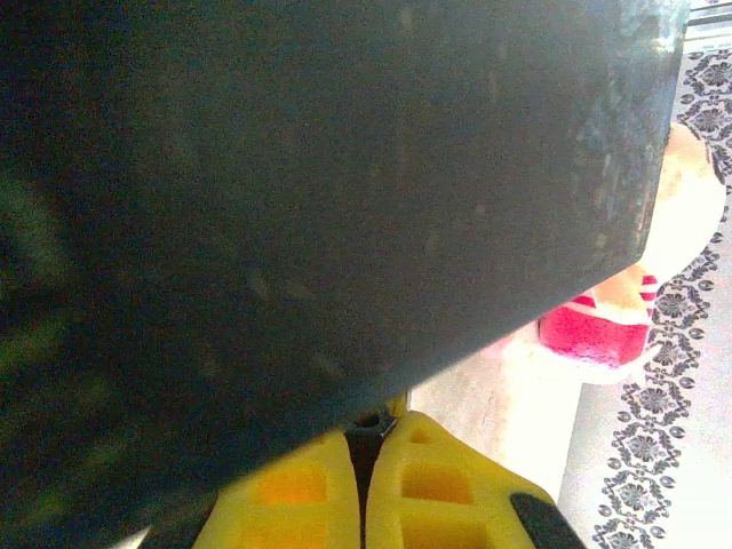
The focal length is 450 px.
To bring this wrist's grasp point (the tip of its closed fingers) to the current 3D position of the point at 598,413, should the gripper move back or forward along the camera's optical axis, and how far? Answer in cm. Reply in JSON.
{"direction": "forward", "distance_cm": 48.1}

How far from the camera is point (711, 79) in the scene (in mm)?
568

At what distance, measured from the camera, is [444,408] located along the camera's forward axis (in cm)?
21.8

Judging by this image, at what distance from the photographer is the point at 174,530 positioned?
2.17 inches

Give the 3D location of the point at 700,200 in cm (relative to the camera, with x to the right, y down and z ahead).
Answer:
(19.4, -4.4, 25.2)

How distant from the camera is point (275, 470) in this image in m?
0.071

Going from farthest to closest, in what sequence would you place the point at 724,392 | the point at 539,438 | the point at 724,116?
the point at 724,116 > the point at 724,392 > the point at 539,438

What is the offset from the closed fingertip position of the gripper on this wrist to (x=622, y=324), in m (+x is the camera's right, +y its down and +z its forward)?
(0.164, -0.006, 0.185)

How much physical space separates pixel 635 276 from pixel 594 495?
16.42 inches

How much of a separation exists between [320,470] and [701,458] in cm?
62.1

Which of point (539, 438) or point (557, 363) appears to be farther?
point (539, 438)

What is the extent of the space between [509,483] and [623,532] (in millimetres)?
627

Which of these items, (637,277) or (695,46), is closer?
(637,277)

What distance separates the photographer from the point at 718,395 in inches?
20.15

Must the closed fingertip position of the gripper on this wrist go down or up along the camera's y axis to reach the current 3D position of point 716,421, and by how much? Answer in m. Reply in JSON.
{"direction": "down", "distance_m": 0.130}

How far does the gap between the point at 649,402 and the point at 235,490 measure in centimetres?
62.5

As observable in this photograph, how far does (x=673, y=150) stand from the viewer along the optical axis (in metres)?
0.246

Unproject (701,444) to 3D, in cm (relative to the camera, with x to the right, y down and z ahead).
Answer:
(39.6, 19.2, 51.3)

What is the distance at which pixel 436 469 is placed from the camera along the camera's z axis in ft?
0.234

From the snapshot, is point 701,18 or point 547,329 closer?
point 547,329

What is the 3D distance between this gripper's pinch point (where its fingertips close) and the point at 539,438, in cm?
35.8

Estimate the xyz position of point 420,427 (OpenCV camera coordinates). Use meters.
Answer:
(0.012, 0.028, 0.086)

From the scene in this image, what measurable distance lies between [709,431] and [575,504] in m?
0.180

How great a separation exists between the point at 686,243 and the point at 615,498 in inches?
16.79

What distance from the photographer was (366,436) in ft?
0.266

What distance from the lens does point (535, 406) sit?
0.365 meters

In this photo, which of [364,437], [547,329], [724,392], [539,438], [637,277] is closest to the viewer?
[364,437]
